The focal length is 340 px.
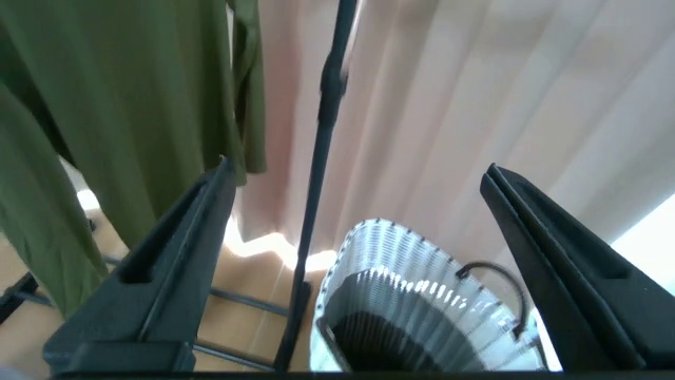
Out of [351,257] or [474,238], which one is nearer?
[351,257]

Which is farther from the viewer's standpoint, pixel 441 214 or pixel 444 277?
pixel 441 214

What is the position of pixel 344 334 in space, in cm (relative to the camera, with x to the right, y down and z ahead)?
(2.1, 36.7, 88.9)

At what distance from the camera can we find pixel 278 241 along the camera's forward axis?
1.089m

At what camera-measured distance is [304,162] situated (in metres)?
0.955

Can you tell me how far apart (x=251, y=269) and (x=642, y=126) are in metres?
0.979

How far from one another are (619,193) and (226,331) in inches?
38.65

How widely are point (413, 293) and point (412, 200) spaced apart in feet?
1.033

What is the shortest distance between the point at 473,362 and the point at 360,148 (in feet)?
1.793

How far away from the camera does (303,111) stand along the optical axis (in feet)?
2.757

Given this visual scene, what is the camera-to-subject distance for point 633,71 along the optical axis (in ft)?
2.118

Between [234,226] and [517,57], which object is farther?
[234,226]

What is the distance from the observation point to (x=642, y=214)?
0.761 m

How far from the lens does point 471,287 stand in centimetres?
63.2

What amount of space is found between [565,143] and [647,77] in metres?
0.176

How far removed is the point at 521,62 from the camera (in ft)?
2.300

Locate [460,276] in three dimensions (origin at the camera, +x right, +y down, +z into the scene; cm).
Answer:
(23.5, 16.0, 65.3)

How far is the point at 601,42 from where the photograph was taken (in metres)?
0.642

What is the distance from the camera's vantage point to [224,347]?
844mm

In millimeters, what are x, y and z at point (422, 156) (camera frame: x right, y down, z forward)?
(227, -92, 913)

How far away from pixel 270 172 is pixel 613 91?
813mm
